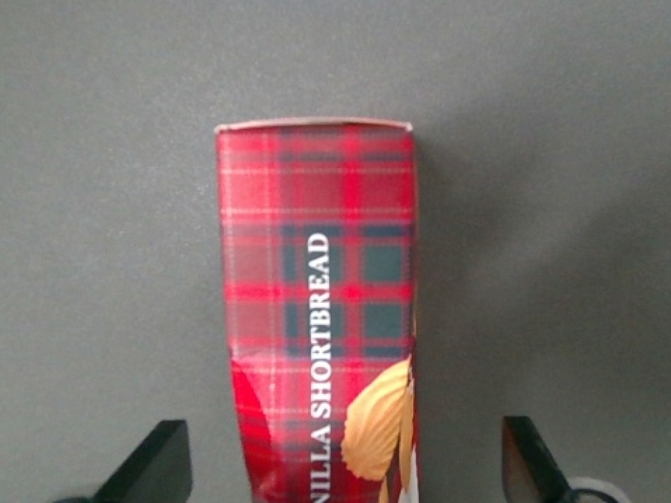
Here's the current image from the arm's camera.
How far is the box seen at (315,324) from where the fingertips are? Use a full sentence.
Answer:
The separation between the fingertips and the box seen at (315,324) measures 6.2 cm.
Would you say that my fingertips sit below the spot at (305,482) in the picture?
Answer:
No.
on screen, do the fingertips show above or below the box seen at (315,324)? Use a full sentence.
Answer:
In the picture, the fingertips are below the box seen at (315,324).
